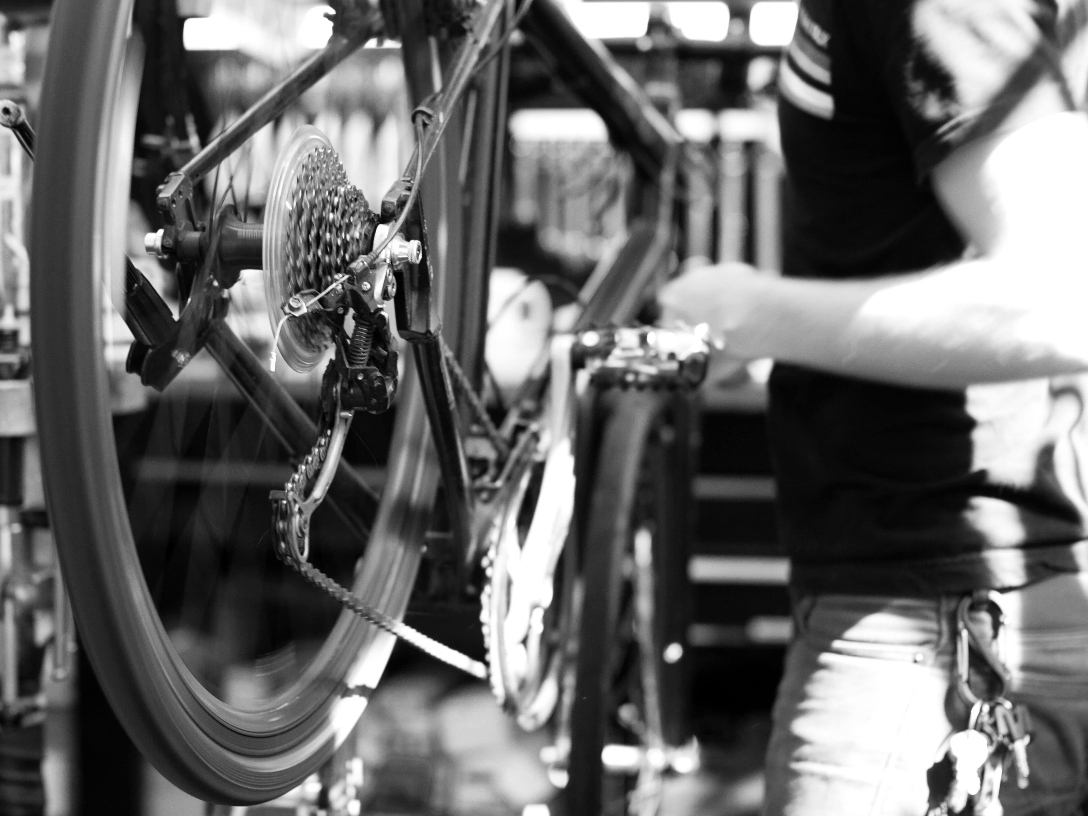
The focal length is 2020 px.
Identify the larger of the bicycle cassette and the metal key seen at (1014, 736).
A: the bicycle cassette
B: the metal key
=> A
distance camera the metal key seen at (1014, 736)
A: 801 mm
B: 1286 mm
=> B
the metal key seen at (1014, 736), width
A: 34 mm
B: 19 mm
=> B
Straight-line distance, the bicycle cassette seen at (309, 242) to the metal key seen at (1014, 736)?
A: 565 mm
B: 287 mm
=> A
